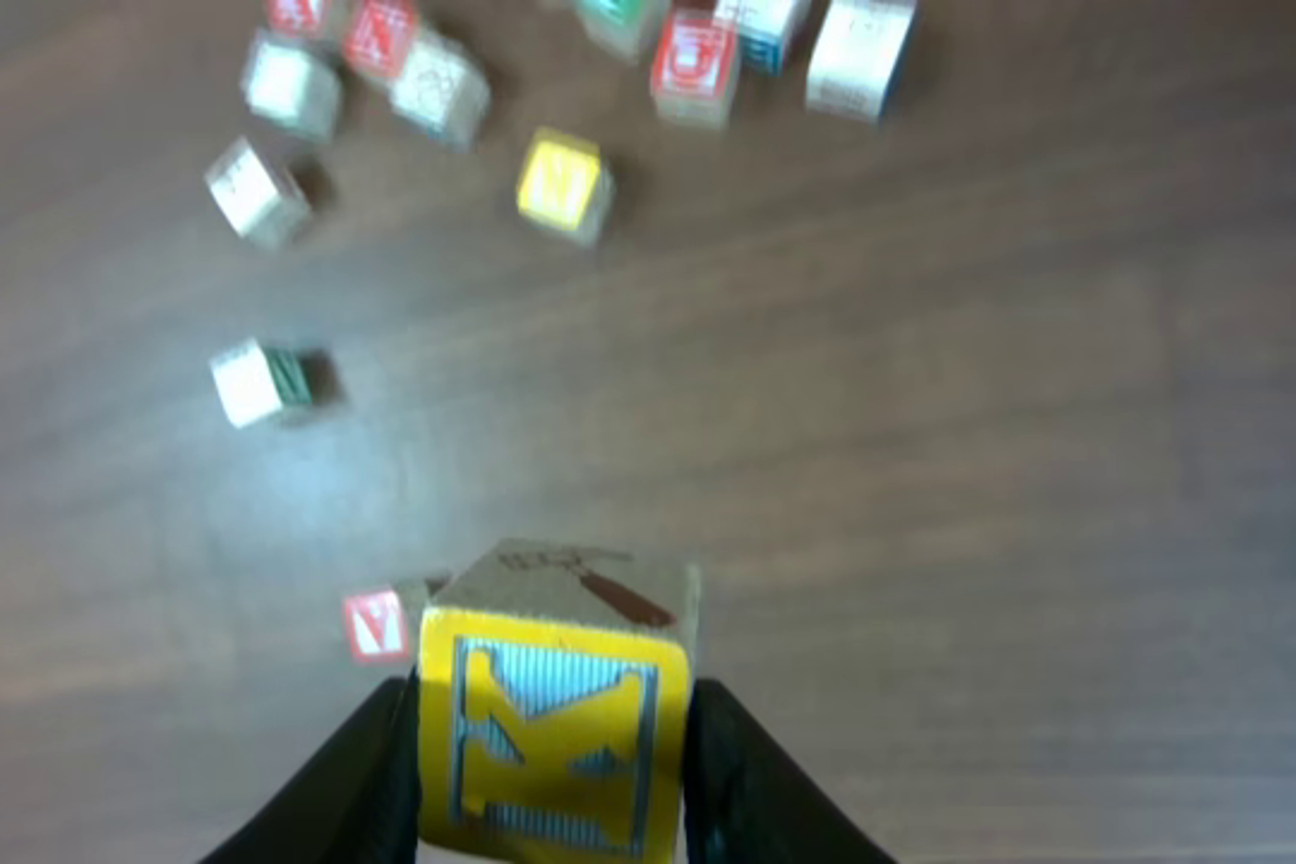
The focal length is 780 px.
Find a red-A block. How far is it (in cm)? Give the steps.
Location: (697, 46)
Endpoints: (657, 51), (736, 59)
Apparent size = √((736 - 657)² + (59 - 51)²) = 79 px
Actual size ≈ 3.2 cm
Distance = focal length × actual size / apparent size = 780 × 3.2 / 79 = 31.6 cm
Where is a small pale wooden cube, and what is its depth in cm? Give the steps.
Location: (558, 627)
Endpoints: (420, 689), (685, 717)
Apparent size = √((685 - 420)² + (717 - 689)²) = 266 px
Actual size ≈ 2.9 cm
Distance = focal length × actual size / apparent size = 780 × 2.9 / 266 = 8.5 cm
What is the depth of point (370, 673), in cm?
39.2
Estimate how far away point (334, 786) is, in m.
0.07
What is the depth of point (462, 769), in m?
0.09
